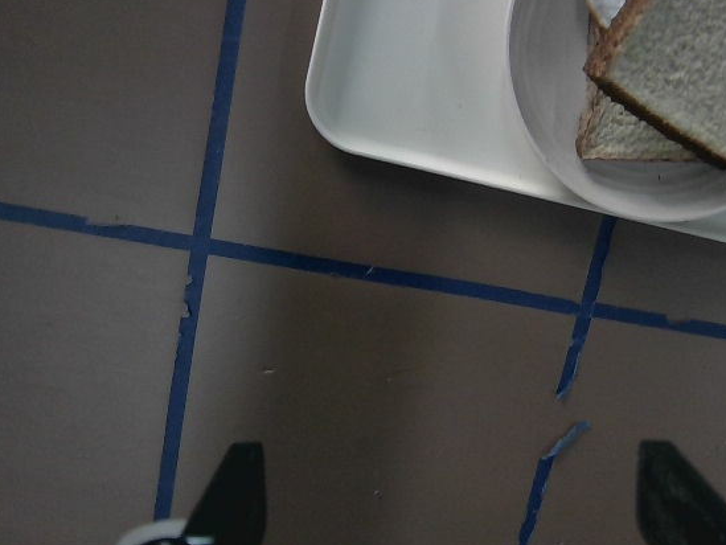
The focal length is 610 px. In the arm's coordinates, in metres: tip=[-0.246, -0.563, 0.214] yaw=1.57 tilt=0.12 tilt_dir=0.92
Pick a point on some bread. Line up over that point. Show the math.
Bread: pixel (701, 49)
Going straight down, the gripper lands at: (384, 268)
Error right in the image ≈ 0.170 m
Error up in the image ≈ 0.126 m
Image right, in the arm's axes = (cos(yaw), sin(yaw)) = (cos(1.57), sin(1.57)) = (0.001, 1.000)
Image up, in the arm's axes = (-sin(yaw), cos(yaw)) = (-1.000, 0.001)
Move = error right × image right + error up × image up = 0.170 × (0.001, 1.000) + 0.126 × (-1.000, 0.001) = (-0.126, 0.170) m
Goal = tip + move = (-0.246, -0.563) + (-0.126, 0.170) = (-0.372, -0.393) m
Length of the move = √((-0.126)² + 0.170²) = 0.212 m
Lined up before moving (within 0.02 m)? 0.212 ≥ 0.02, so no
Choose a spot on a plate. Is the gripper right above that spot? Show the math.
Plate: pixel (548, 17)
Going straight down, the gripper lands at: (384, 268)
Error right in the image ≈ 0.096 m
Error up in the image ≈ 0.148 m
Image right, in the arm's axes = (cos(yaw), sin(yaw)) = (cos(1.57), sin(1.57)) = (0.001, 1.000)
Image up, in the arm's axes = (-sin(yaw), cos(yaw)) = (-1.000, 0.001)
Move = error right × image right + error up × image up = 0.096 × (0.001, 1.000) + 0.148 × (-1.000, 0.001) = (-0.148, 0.096) m
Goal = tip + move = (-0.246, -0.563) + (-0.148, 0.096) = (-0.394, -0.467) m
Length of the move = √((-0.148)² + 0.096²) = 0.176 m
Lined up (within 0.02 m)? 0.176 ≥ 0.02, so no
